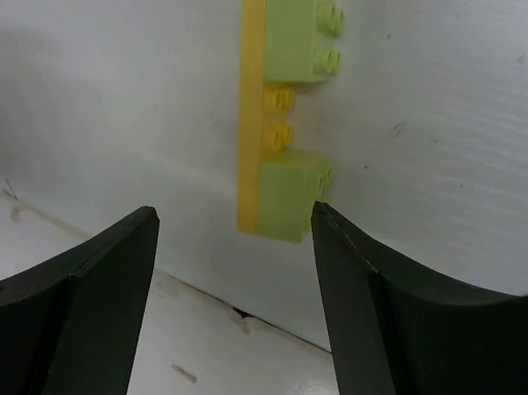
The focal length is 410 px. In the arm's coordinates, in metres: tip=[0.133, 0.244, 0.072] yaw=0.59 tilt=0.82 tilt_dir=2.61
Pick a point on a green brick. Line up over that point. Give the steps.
Green brick: pixel (295, 177)
Going straight down, the gripper lands at: (256, 200)
Offset right in the picture ≈ 0.017 m
Offset up in the picture ≈ 0.011 m
Picture right, in the arm's axes = (cos(yaw), sin(yaw)) = (cos(0.59), sin(0.59)) = (0.831, 0.556)
Picture up, in the arm's axes = (-sin(yaw), cos(yaw)) = (-0.556, 0.831)
Move = offset right × picture right + offset up × picture up = 0.017 × (0.831, 0.556) + 0.011 × (-0.556, 0.831) = (0.008, 0.019) m
New position = tip + move = (0.133, 0.244) + (0.008, 0.019) = (0.141, 0.263) m
Distance to move = √(0.008² + 0.019²) = 0.021 m
Lined up to begin with (within 0.02 m)? 0.021 ≥ 0.02, so no
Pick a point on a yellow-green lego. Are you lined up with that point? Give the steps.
Yellow-green lego: pixel (302, 14)
Going straight down, the gripper lands at: (256, 200)
Offset right in the picture ≈ 0.019 m
Offset up in the picture ≈ 0.070 m
Picture right, in the arm's axes = (cos(yaw), sin(yaw)) = (cos(0.59), sin(0.59)) = (0.831, 0.556)
Picture up, in the arm's axes = (-sin(yaw), cos(yaw)) = (-0.556, 0.831)
Move = offset right × picture right + offset up × picture up = 0.019 × (0.831, 0.556) + 0.070 × (-0.556, 0.831) = (-0.023, 0.069) m
New position = tip + move = (0.133, 0.244) + (-0.023, 0.069) = (0.110, 0.313) m
Distance to move = √((-0.023)² + 0.069²) = 0.073 m
Lined up (within 0.02 m)? 0.073 ≥ 0.02, so no
